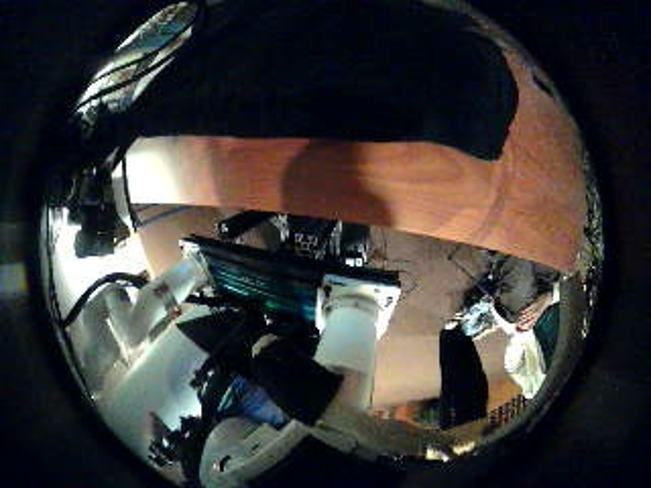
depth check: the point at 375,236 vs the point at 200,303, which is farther point at 375,236
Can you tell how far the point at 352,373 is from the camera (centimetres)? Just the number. 15.2
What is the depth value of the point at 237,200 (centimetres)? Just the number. 18.5
